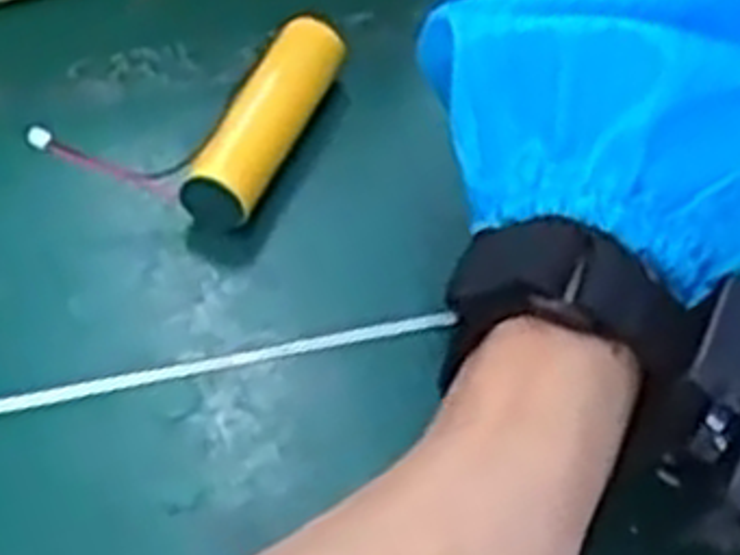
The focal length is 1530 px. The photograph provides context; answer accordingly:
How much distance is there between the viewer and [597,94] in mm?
338

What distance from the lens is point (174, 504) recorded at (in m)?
0.38

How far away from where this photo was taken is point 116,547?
1.239 feet

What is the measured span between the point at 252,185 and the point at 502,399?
0.502 ft

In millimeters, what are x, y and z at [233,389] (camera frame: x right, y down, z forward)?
(-36, 30, 409)

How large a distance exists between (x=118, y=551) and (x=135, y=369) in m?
0.06

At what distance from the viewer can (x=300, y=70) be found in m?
0.46

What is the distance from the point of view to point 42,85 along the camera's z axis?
478 mm

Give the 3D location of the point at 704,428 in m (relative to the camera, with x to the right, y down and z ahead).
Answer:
(0.068, 0.030, 0.313)

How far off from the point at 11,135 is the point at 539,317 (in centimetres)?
21.4

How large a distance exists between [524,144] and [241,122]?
0.12 meters

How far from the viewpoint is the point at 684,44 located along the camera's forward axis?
1.104ft

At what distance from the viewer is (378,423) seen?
1.315 feet

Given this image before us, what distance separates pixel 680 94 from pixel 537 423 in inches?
3.23

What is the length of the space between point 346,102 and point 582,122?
14.8 cm

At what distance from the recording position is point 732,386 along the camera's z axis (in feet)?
1.02

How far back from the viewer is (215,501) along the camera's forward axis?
15.14 inches

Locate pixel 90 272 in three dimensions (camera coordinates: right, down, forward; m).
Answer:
(-0.079, -0.002, 0.433)
